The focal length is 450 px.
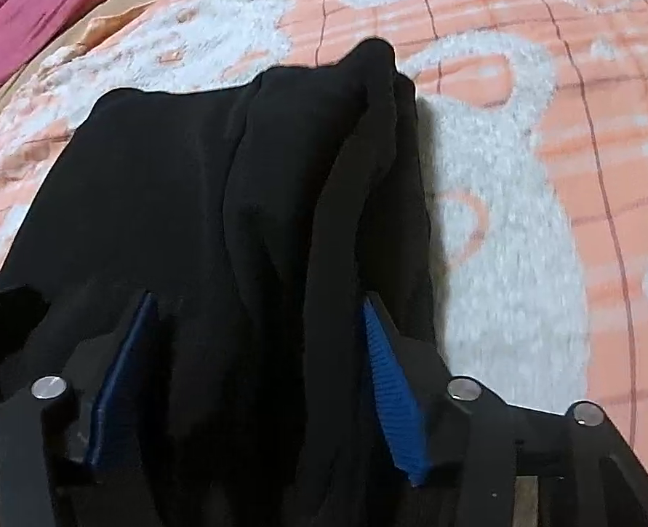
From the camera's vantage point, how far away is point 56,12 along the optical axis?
67.3 centimetres

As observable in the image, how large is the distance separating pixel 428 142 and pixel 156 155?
5.16 inches

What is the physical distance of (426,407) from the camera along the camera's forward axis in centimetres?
8.1

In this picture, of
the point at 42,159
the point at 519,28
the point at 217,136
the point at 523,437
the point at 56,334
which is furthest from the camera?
the point at 42,159

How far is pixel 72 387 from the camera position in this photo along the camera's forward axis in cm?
7.6

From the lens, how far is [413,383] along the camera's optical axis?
0.088 meters

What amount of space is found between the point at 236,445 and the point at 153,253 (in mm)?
77

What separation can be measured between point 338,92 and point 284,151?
0.040 metres

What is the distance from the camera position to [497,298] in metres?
0.156

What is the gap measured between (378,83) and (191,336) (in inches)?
5.08

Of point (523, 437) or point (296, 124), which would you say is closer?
point (523, 437)

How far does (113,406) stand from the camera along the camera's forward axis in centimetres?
7.9

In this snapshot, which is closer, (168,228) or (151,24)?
(168,228)

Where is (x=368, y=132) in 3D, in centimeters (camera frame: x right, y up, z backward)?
(1.8, 5.0, -16.7)

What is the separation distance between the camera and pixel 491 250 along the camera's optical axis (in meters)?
0.168

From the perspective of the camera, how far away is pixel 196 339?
0.127 meters

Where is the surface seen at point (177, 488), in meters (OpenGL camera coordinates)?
(-0.039, -0.067, -0.113)

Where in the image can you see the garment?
(202, 178)
